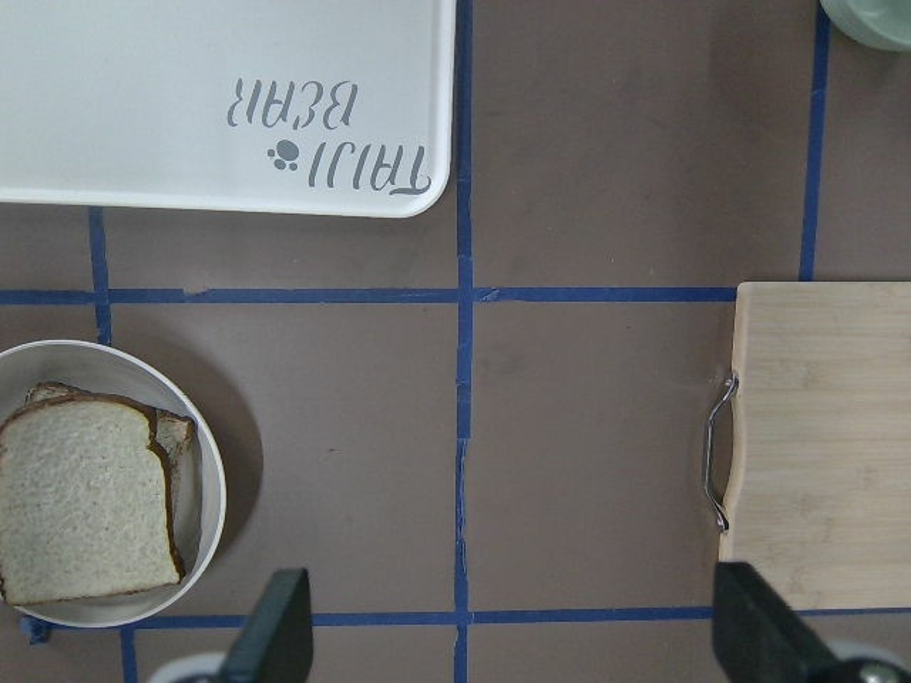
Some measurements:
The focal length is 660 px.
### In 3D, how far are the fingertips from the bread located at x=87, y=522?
36.3cm

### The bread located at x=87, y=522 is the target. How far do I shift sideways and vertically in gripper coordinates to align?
left by 24.8cm / down by 8.1cm

